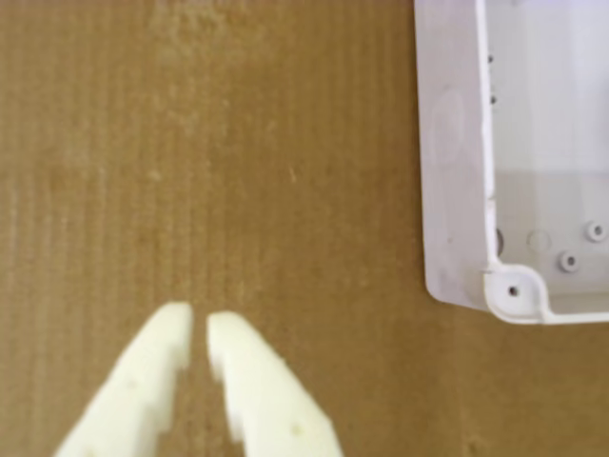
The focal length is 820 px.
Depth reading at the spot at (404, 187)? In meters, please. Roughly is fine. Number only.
0.18

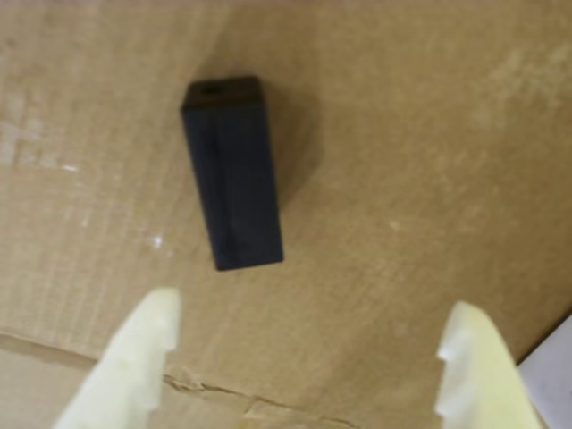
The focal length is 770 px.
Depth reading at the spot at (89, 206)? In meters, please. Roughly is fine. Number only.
0.16

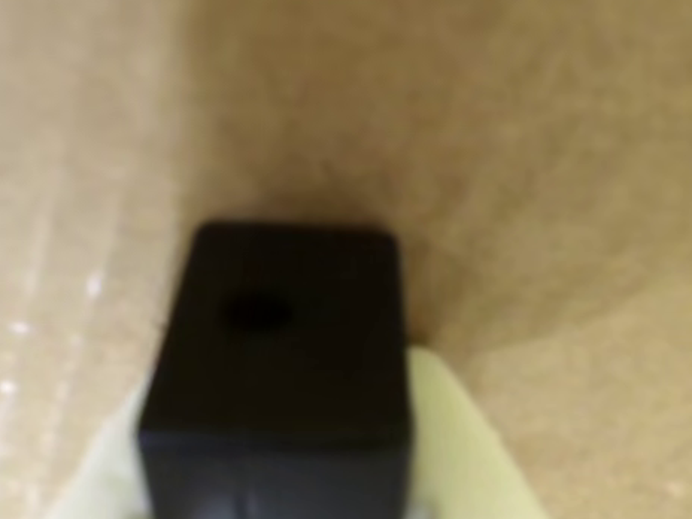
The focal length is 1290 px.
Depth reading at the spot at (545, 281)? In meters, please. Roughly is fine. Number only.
0.10

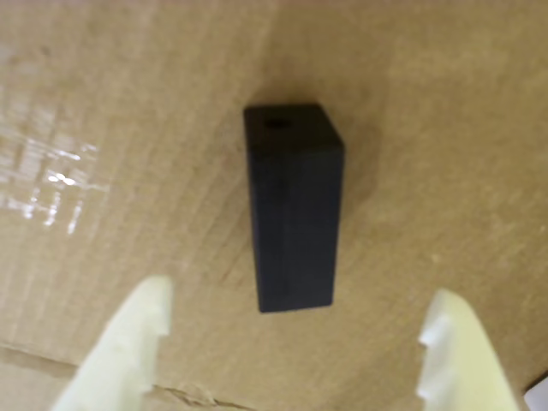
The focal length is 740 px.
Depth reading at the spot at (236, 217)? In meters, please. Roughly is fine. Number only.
0.14

